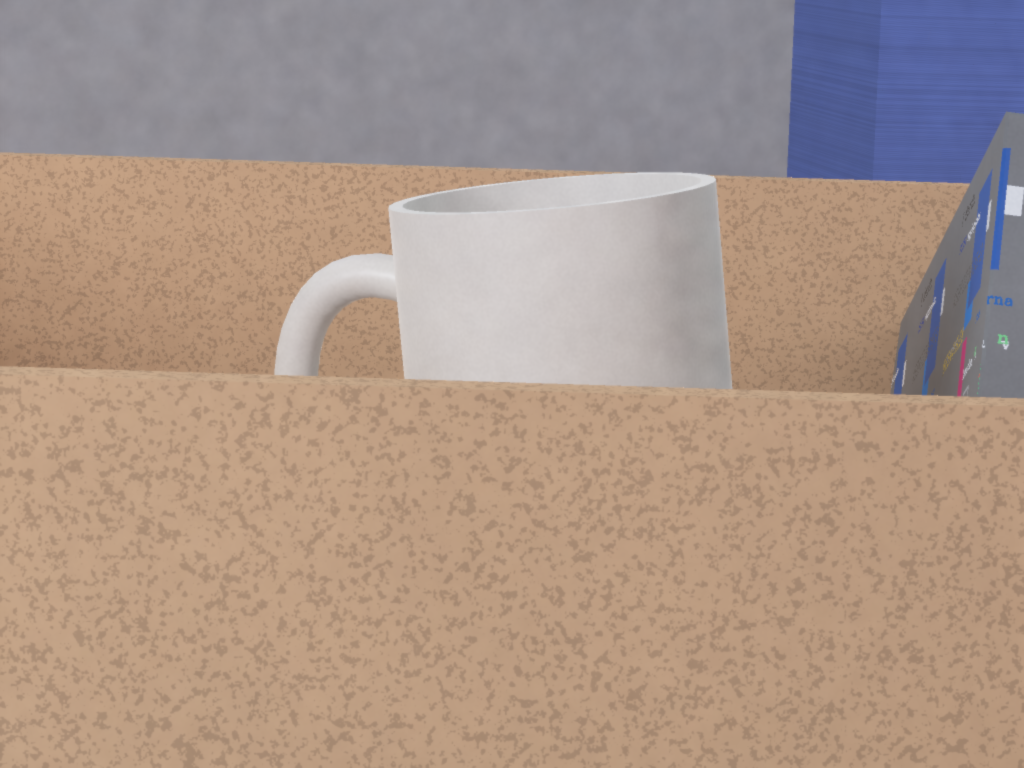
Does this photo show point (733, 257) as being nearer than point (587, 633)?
No

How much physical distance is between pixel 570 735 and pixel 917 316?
0.365 metres

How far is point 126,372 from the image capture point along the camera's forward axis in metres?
0.503

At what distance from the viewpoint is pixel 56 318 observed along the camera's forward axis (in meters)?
0.890

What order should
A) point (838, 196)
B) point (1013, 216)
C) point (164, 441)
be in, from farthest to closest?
point (838, 196) > point (1013, 216) > point (164, 441)

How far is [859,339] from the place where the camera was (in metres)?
0.892

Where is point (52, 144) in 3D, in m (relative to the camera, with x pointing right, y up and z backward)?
(-0.554, 0.289, -3.864)

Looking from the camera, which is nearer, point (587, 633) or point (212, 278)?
point (587, 633)

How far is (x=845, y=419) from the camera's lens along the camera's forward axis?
1.635 feet

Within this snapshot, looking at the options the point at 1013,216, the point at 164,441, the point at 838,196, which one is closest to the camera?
the point at 164,441

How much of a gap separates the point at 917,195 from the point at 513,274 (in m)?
0.256

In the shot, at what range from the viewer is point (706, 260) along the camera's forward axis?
0.674 metres

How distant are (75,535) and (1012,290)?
0.912ft

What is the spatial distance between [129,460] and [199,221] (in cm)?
39.3

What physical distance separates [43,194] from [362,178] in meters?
0.088

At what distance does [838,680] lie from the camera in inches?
19.87

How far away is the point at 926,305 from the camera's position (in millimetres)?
831

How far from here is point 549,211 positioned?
654mm

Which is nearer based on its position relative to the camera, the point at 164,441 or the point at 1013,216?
the point at 164,441

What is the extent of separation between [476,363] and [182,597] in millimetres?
172

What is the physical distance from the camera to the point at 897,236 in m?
0.888

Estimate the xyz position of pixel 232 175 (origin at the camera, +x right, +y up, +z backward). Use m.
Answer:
(-0.077, 0.057, -0.884)

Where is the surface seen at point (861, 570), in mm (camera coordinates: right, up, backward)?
(55, -29, -502)
